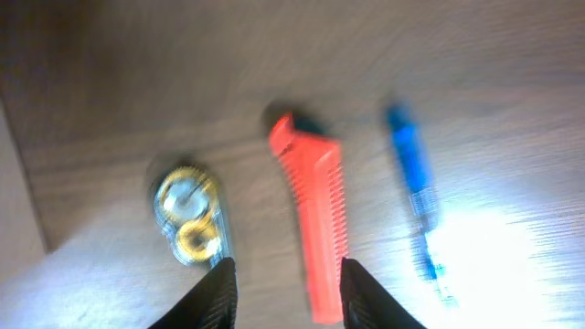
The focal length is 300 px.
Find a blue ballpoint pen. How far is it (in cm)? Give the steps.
Position in the image: (407, 144)
Opposite edges: (399, 103), (441, 297)
Apparent size = √((441 - 399)² + (297 - 103)²) = 198 px
Real size ≈ 13.6 cm
Distance from the camera = focal length · real size / apparent size = 300 · 13.6 / 198 = 20.6 cm
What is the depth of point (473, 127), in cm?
18.4
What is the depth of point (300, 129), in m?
0.190
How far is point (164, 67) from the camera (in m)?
0.192
